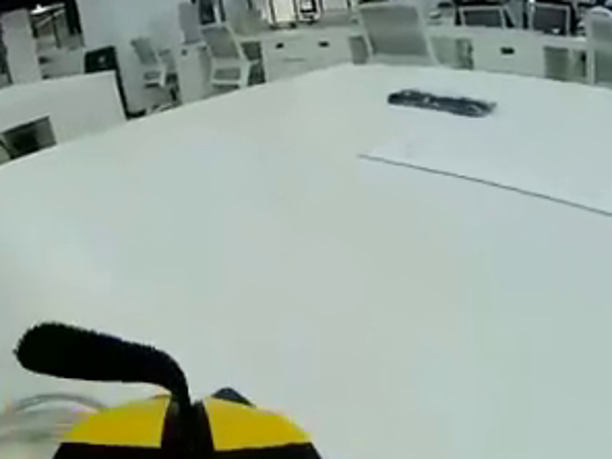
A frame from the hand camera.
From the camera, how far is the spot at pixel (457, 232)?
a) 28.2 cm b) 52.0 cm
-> a
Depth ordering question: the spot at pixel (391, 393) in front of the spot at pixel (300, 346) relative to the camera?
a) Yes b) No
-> a
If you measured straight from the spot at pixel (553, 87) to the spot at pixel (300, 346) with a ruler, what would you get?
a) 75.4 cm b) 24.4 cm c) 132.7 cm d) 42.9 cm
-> a
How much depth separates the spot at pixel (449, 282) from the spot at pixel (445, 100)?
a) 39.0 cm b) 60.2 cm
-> a
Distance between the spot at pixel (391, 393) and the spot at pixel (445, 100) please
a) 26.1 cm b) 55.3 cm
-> b
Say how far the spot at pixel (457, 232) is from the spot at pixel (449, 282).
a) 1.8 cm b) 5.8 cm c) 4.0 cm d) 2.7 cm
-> b
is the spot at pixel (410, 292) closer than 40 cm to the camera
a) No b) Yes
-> b
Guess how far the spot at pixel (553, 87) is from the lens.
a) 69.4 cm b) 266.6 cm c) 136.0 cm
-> a
